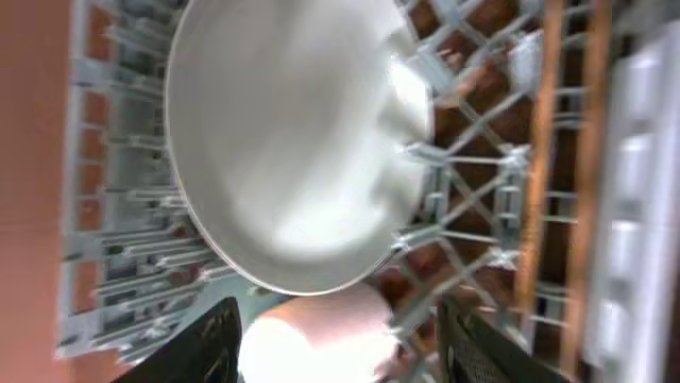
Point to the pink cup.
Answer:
(318, 340)

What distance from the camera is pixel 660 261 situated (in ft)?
0.438

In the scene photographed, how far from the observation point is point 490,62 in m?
0.248

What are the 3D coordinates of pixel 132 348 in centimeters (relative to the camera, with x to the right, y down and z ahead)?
(-25.8, 19.3, 42.2)

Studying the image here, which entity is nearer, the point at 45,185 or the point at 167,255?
the point at 167,255

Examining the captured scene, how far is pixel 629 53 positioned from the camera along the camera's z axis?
0.656ft

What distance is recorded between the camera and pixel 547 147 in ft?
0.743

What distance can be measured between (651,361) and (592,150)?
0.125 meters

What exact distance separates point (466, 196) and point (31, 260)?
57.3 centimetres

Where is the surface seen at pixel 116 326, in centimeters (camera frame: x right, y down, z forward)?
(-27.0, 16.1, 41.1)

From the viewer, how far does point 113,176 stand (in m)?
0.398

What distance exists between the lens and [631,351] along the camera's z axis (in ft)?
0.454

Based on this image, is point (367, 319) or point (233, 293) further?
point (233, 293)

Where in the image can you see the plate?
(288, 149)

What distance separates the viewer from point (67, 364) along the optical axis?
0.519 metres

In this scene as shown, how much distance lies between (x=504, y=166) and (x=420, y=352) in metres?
0.158

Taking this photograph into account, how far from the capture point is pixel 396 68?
0.793ft

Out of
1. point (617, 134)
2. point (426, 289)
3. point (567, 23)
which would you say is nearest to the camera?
point (617, 134)

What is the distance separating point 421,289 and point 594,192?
0.441 ft
